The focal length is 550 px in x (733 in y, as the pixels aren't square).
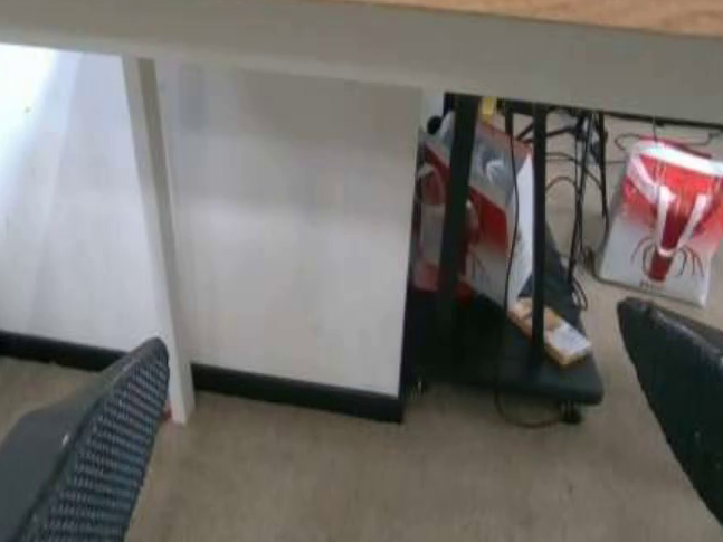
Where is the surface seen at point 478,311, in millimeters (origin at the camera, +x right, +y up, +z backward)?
(273, -73, -1266)

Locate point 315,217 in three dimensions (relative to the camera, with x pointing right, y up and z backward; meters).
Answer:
(-0.079, 0.068, -0.965)

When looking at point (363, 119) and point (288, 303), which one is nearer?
point (363, 119)

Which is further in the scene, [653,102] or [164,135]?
[164,135]

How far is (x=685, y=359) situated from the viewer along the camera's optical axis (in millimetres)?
95

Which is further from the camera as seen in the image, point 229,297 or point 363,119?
point 229,297

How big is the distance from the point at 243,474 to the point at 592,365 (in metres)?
0.738

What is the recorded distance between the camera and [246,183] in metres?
0.955

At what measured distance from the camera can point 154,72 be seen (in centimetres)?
82.6

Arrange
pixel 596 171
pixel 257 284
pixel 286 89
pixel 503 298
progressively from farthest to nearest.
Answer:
pixel 596 171, pixel 503 298, pixel 257 284, pixel 286 89

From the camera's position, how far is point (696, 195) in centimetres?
142.6

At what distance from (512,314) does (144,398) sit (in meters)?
1.215

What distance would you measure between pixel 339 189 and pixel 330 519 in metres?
0.423

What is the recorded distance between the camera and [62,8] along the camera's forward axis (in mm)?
299

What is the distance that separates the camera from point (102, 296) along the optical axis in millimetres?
1081

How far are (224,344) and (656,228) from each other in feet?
3.761

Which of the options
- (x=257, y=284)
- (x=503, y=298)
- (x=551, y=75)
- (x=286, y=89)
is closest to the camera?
(x=551, y=75)

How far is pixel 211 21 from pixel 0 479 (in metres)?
0.239

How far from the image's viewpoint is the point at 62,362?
114.7 centimetres

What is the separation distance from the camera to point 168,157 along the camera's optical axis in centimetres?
95.0

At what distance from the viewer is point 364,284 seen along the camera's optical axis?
1004mm

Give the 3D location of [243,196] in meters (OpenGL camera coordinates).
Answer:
(-0.207, 0.097, -0.963)

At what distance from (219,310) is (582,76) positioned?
877mm
